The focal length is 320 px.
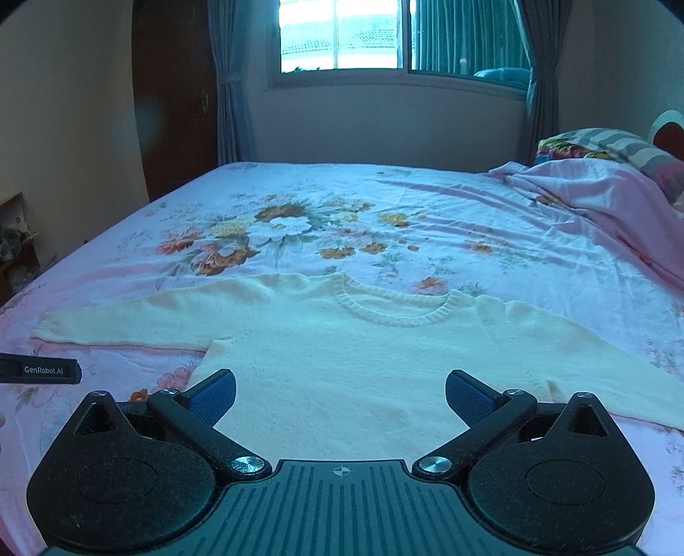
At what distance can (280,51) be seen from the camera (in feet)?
5.247

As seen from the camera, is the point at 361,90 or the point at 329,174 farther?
the point at 361,90

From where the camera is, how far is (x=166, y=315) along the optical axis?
16.38 inches

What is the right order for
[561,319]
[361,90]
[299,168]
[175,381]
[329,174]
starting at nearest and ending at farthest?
[175,381], [561,319], [329,174], [299,168], [361,90]

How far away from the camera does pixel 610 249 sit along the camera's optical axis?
21.65 inches

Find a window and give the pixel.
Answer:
[385, 38]

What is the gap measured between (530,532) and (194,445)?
7.1 cm

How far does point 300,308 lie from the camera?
0.408 metres

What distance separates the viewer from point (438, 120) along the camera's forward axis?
1.609 m

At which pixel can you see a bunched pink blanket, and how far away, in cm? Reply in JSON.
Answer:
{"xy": [599, 192], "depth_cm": 58.7}

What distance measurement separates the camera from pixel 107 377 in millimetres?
307

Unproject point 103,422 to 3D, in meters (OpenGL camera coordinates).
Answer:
(-0.068, -0.036, -0.067)

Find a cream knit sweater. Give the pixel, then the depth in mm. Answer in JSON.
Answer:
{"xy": [342, 363], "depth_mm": 326}

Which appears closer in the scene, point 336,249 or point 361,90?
point 336,249

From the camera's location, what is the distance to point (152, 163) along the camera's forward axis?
2.161m

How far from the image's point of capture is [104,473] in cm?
4.3

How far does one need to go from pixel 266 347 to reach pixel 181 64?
242.0 centimetres

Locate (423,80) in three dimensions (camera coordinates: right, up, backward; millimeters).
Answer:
(478, 1265, -1526)

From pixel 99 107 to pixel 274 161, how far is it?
5.347 ft

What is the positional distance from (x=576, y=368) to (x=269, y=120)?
6.847 ft

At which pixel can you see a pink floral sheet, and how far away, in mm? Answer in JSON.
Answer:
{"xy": [385, 221], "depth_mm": 667}
